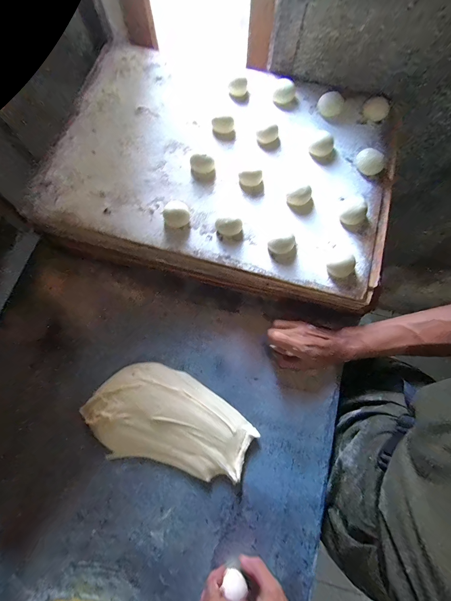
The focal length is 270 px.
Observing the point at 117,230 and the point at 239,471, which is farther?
the point at 117,230

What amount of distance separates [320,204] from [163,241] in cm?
27.8

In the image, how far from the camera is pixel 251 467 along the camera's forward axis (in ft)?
1.412

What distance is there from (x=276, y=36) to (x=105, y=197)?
1.476ft

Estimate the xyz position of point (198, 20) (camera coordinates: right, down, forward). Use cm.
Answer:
(-6.1, -62.5, 60.2)

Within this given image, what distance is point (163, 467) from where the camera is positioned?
0.433 meters

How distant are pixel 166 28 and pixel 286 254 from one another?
628 mm

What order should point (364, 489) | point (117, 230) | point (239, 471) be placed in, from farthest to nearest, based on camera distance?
point (117, 230), point (239, 471), point (364, 489)

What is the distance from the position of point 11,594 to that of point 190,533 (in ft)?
0.855

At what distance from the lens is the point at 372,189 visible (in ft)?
1.552

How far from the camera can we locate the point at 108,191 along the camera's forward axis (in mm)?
477

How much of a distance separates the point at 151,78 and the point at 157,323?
506mm

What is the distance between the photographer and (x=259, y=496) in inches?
16.60

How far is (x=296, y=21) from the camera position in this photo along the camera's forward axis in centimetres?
48.9

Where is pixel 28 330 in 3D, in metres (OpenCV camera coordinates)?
(-0.355, 0.054, 0.488)

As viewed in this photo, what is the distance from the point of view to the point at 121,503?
42.1 centimetres

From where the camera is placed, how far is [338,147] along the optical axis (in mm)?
499

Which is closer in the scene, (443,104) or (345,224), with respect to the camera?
(345,224)

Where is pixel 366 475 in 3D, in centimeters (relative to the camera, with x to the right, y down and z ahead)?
(19.3, 23.9, 36.9)

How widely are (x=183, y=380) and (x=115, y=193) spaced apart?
347 millimetres

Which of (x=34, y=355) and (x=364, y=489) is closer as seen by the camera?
(x=364, y=489)

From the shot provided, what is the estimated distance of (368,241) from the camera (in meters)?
0.447

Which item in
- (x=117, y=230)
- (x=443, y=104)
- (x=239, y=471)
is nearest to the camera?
(x=239, y=471)
